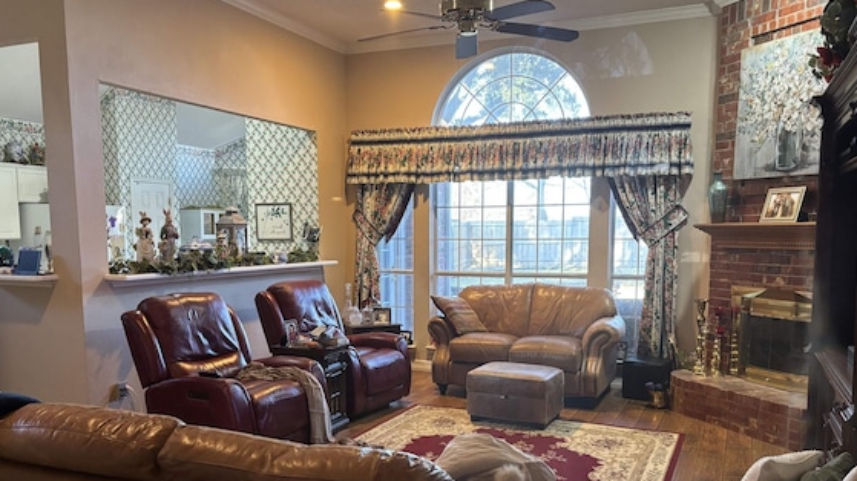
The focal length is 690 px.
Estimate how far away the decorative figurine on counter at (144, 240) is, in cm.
491.8
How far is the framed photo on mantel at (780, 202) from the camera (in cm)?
511.7
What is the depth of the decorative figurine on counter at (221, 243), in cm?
565.4
